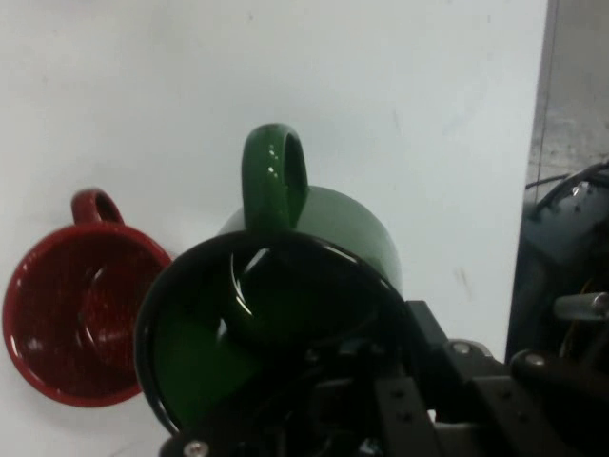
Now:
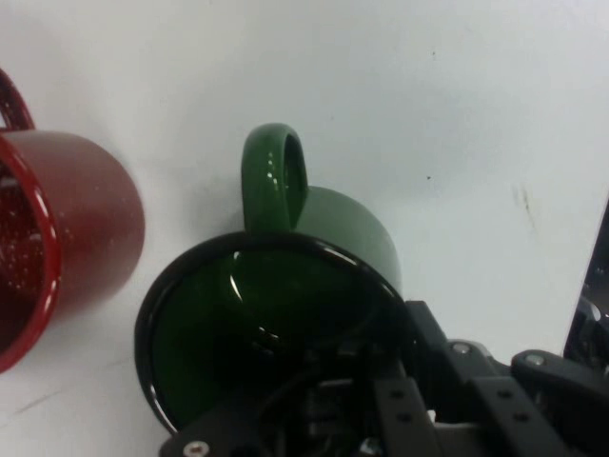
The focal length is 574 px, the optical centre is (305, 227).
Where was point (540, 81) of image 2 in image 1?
[462, 202]
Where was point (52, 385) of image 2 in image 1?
[128, 440]
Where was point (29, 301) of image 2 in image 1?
[116, 371]
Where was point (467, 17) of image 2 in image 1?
[414, 166]
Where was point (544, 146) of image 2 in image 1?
[470, 242]
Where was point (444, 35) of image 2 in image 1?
[401, 176]
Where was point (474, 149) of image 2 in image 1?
[427, 246]
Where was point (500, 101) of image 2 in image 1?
[440, 215]
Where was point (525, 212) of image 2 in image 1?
[464, 285]
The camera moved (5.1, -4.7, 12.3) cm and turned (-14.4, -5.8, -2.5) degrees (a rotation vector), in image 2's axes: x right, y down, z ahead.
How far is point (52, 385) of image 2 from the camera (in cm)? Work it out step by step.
Match in image 1: (128, 440)
Lens distortion: small
Without the rotation = (128, 440) rotated by (14.4, 5.8, 2.5) degrees = (193, 278)
Disparity in x = 193 - 52 = 141 px
Pixels from centre = 193 - 305 = -112 px
Depth = (focal length * move right - pixels from centre * move ahead) / disparity = (574 * 5.1 - (-112) * 12.3) / 141 = (2927.4 - (-1377.6)) / 141 = 4305 / 141 = 30.5 cm
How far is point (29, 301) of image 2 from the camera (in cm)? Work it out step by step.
Match in image 1: (116, 371)
Lens distortion: small
Without the rotation = (116, 371) rotated by (14.4, 5.8, 2.5) degrees = (180, 215)
Disparity in x = 180 - 29 = 151 px
Pixels from centre = 180 - 305 = -125 px
Depth = (focal length * move right - pixels from centre * move ahead) / disparity = (574 * 5.1 - (-125) * 12.3) / 151 = (2927.4 - (-1537.5)) / 151 = 4464.9 / 151 = 29.6 cm
